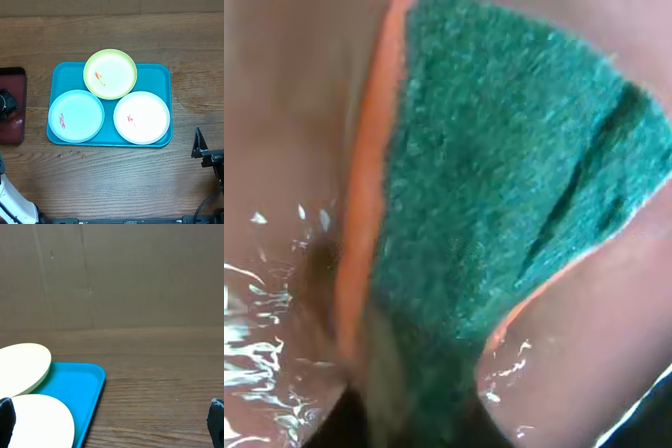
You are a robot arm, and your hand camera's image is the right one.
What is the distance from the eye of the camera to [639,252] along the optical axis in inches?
3.79

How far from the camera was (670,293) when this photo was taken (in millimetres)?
101

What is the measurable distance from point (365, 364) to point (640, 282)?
66mm

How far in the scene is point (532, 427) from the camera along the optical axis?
0.108 m

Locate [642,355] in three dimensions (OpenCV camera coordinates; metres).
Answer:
(0.049, 0.033, 0.106)

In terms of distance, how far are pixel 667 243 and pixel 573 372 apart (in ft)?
0.128

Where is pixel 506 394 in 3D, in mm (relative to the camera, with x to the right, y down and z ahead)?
(14, 43, 104)

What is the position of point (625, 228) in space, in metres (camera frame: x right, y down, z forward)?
(0.039, 0.001, 0.093)

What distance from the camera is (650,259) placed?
9.7 cm

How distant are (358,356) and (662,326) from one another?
0.244 feet

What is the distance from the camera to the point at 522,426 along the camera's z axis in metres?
0.107

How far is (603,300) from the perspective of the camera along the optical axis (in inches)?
3.95

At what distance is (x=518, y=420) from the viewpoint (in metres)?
0.107

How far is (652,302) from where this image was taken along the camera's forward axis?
102 mm

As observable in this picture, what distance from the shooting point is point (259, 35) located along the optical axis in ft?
0.221

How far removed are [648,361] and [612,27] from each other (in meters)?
0.080

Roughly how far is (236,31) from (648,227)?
92 mm
